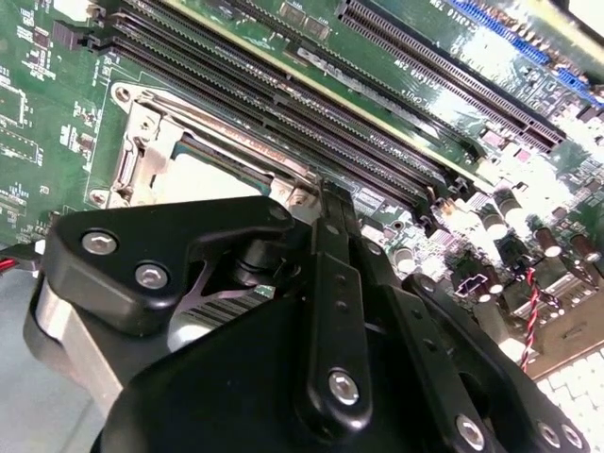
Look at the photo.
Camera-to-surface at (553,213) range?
0.156 meters.

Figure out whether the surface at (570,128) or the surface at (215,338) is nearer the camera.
The surface at (215,338).

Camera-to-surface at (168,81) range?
0.138 meters.

